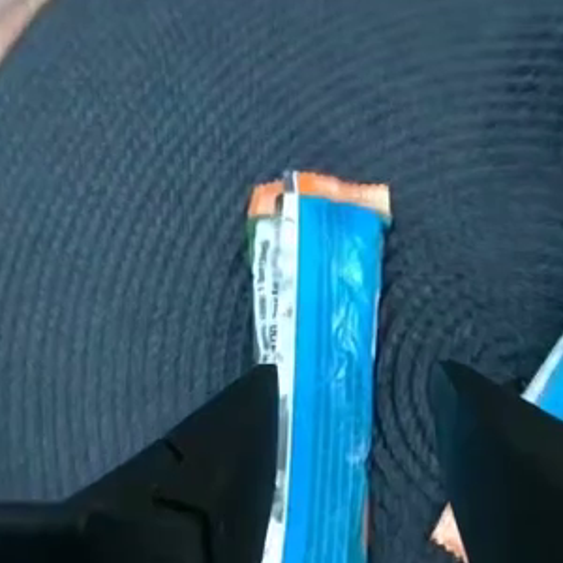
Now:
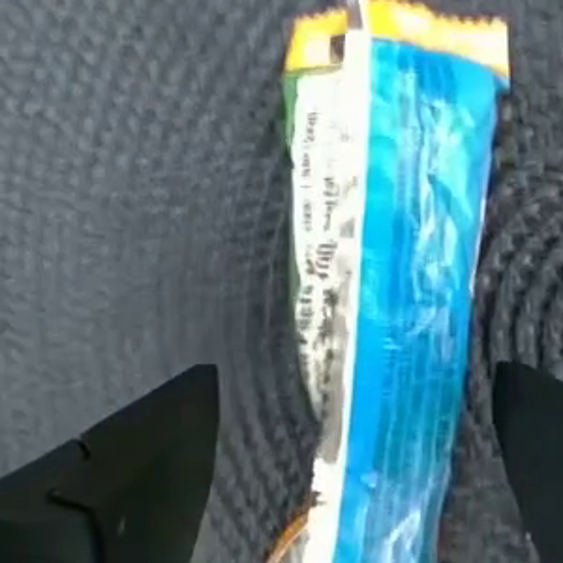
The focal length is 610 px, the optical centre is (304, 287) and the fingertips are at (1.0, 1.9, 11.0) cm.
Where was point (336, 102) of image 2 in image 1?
[279, 234]
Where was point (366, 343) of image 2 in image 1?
[301, 386]
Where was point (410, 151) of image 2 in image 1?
[325, 262]
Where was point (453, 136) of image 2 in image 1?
[351, 253]
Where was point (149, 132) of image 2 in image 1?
[154, 261]
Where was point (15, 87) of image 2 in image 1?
[59, 233]
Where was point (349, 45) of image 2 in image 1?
[286, 200]
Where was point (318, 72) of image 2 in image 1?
[267, 217]
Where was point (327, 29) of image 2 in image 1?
[273, 190]
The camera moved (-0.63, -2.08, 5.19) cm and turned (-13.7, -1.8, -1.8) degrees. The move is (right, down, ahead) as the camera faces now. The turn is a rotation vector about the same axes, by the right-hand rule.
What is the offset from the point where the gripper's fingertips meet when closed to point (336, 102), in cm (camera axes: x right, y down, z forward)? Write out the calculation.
In image 1: (279, 234)
Lens distortion: small
Corrected for the turn = (279, 234) rotated by (13.7, 1.8, 1.8) degrees = (302, 81)
Parallax in x = 302 − 336 = -34 px
Pixels from centre = 302 − 304 = -2 px
Depth = (focal length × move right − pixels from centre × move ahead) ÷ parallax = (610 × (-0.63) − (-2) × 5.19) ÷ (-34) = (-384.3 − (-10.38)) ÷ (-34) = -373.92 ÷ (-34) = 11.0 cm
Right of the camera = (x − centre x) × depth ÷ focal length = (336 − 304) × 11.0 ÷ 610 = 0.6 cm
Down from the camera = (y − centre y) × depth ÷ focal length = (102 − 287) × 11.0 ÷ 610 = -3.3 cm
From the fingertips = (right, down, depth) − fingertips = (0.6, -3.3, 11.0) − (1.0, 1.9, 11.0) = (-0.4, -5.2, 0.0) cm
Between the fingers? no
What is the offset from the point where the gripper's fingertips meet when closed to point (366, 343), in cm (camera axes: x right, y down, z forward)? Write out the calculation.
In image 1: (301, 386)
Lens distortion: small
Corrected for the turn = (301, 386) rotated by (13.7, 1.8, 1.8) degrees = (319, 239)
Parallax in y = 239 − 343 = -104 px
Pixels from centre = 239 − 287 = -48 px
Depth = (focal length × move down − pixels from centre × move ahead) ÷ parallax = (610 × (-2.08) − (-48) × 5.19) ÷ (-104) = (-1268.8 − (-249.12)) ÷ (-104) = -1019.68 ÷ (-104) = 9.8 cm
Right of the camera = (x − centre x) × depth ÷ focal length = (366 − 304) × 9.8 ÷ 610 = 1.0 cm
Down from the camera = (y − centre y) × depth ÷ focal length = (343 − 287) × 9.8 ÷ 610 = 0.9 cm
From the fingertips = (right, down, depth) − fingertips = (1.0, 0.9, 9.8) − (1.0, 1.9, 11.0) = (0.0, -1.0, -1.2) cm
Between the fingers? maybe
